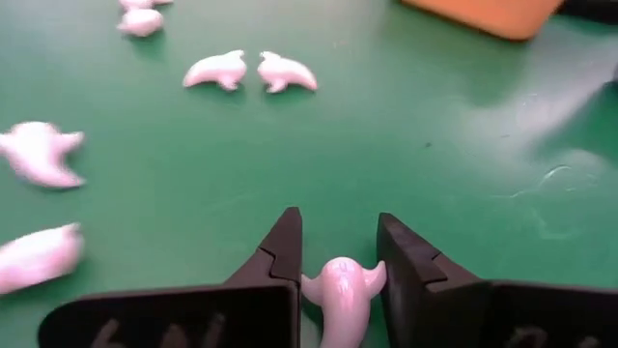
the point at (537, 264) camera distance = 0.131 metres.
camera range gap the point at (103, 92) over the point at (64, 235) = 0.062 metres.
the point at (565, 312) distance to camera = 0.039 metres.
the point at (64, 235)–the point at (565, 312) distance = 0.127 metres.
